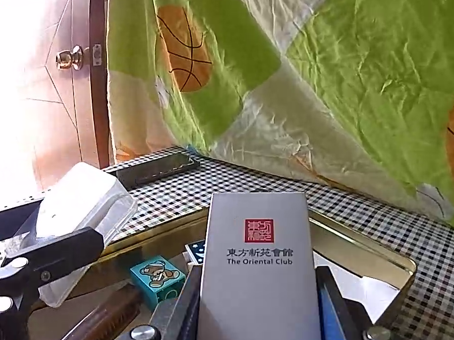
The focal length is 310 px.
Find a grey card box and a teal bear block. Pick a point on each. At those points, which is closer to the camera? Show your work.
Grey card box: at (259, 339), depth: about 8.9 cm
Teal bear block: at (158, 278), depth: about 22.7 cm
Depths: 8.9 < 22.7
Answer: grey card box
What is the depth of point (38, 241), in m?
0.14
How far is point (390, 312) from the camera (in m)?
0.20
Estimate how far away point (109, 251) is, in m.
0.24
